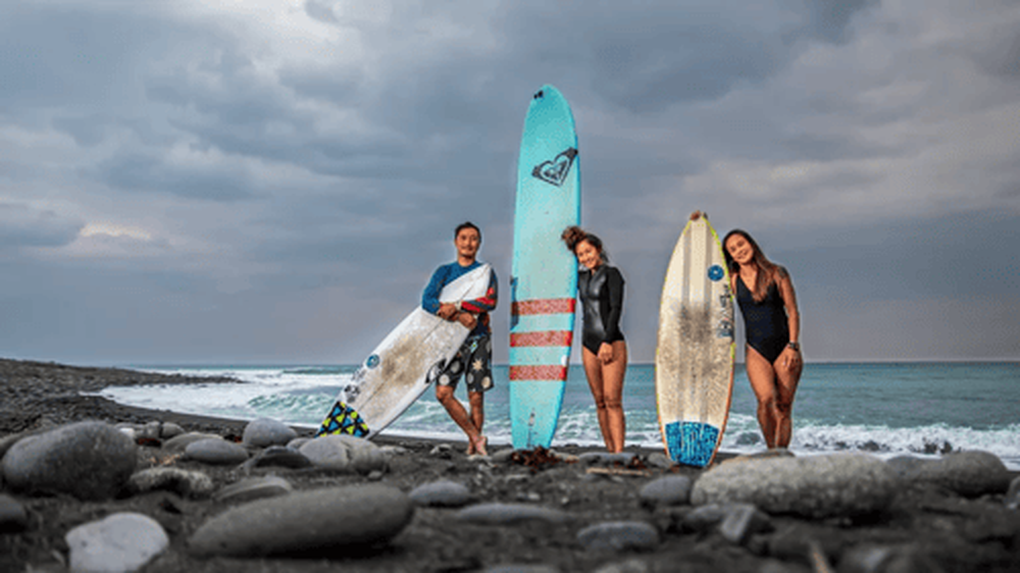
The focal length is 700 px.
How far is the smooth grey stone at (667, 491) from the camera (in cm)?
299.0
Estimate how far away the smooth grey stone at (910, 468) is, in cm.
392.1
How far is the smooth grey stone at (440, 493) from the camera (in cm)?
310.2
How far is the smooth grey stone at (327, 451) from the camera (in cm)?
427.3
